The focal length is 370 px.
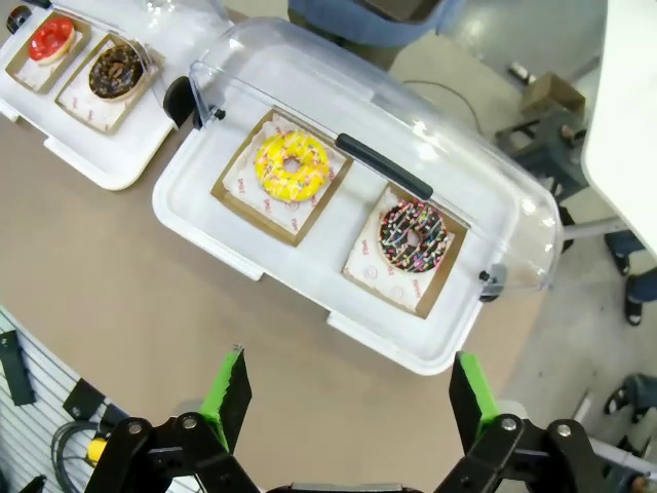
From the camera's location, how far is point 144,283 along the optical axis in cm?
45.4

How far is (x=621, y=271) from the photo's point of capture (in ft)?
4.93

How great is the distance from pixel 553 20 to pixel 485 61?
0.77m

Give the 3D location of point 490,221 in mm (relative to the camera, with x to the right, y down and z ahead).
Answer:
(152, -32, 332)

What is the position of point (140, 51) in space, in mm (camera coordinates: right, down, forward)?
(-279, -299, 445)

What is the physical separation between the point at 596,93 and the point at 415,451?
82.4 cm

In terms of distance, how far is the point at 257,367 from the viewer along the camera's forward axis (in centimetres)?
46.8

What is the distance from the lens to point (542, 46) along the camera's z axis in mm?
1618

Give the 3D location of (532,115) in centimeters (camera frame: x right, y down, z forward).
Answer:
(96.7, -66.4, 151.8)

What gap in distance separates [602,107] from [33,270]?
111.5 centimetres

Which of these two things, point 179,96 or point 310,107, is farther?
point 179,96

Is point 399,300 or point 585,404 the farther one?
point 585,404

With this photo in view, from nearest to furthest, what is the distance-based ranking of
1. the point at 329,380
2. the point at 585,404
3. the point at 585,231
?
the point at 329,380, the point at 585,231, the point at 585,404

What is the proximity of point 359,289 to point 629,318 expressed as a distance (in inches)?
72.34

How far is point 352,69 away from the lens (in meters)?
0.34

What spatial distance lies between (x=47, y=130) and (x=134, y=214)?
21.6cm

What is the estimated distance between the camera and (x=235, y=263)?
44.8cm

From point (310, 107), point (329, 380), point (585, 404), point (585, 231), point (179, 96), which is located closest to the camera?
point (310, 107)

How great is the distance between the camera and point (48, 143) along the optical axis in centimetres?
41.8

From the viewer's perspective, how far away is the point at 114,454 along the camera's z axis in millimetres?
76

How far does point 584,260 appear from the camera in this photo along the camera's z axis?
4.898 feet

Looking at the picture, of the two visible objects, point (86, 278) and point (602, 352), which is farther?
point (602, 352)

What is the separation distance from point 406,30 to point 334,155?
1.546ft
